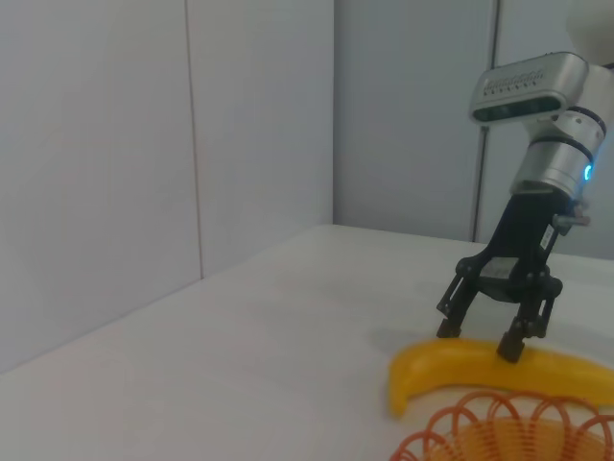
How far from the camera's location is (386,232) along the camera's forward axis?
3.126 feet

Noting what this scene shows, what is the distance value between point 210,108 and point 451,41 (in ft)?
1.336

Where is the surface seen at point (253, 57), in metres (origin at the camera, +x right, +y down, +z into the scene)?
(-0.061, -0.230, 0.767)

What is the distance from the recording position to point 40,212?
0.513 m

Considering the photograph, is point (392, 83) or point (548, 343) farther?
point (392, 83)

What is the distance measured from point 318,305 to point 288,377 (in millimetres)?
161

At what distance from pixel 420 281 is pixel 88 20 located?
46.1cm

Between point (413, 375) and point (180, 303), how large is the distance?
29.6 cm

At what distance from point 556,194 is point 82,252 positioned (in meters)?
0.427

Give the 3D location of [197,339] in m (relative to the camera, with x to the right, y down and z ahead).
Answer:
(-0.099, 0.102, 0.562)

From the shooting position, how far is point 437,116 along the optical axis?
922mm

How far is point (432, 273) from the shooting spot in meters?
0.752

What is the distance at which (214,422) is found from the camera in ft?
1.402

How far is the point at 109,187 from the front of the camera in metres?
0.577

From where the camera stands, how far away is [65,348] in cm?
54.6

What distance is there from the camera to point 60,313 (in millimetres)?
546

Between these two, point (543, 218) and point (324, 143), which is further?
point (324, 143)

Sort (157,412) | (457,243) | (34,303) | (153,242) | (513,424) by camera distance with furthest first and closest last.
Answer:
(457,243)
(153,242)
(34,303)
(157,412)
(513,424)

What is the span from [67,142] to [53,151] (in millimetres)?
17

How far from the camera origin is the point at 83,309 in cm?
56.8

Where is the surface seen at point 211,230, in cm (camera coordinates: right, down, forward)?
(-11.2, -0.3, 73.2)

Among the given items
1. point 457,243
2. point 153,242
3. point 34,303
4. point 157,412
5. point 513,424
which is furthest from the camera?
point 457,243

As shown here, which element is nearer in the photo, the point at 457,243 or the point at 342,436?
the point at 342,436
